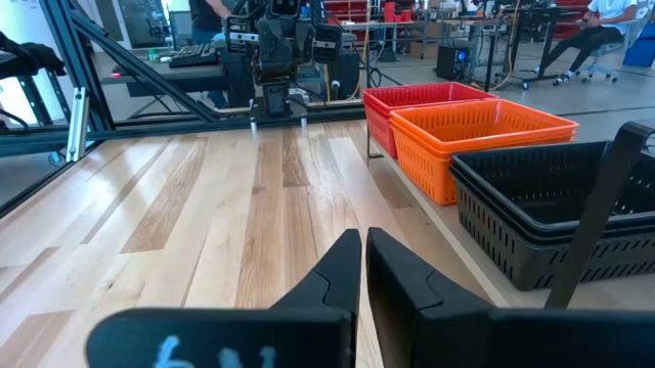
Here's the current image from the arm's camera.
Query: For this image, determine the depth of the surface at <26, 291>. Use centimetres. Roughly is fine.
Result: 32 cm.
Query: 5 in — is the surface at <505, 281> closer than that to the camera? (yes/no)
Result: No.
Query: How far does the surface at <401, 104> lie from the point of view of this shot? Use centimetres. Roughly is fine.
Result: 50 cm.
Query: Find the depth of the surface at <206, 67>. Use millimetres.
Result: 1233 mm.
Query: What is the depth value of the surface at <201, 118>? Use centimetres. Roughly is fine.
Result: 78 cm.
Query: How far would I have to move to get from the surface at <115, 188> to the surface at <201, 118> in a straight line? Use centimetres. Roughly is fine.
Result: 31 cm.
